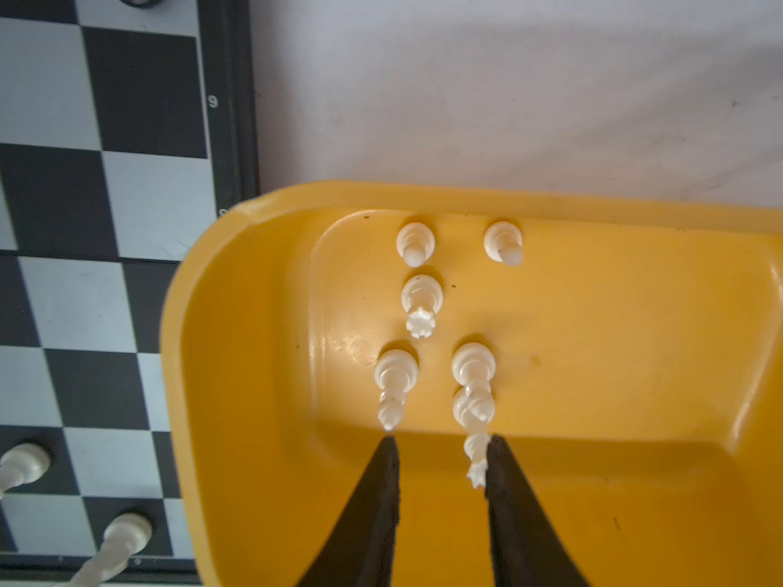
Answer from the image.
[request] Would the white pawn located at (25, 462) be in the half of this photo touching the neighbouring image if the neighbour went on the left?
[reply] Yes.
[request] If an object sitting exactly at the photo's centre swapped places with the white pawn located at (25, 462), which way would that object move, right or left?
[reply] Left.
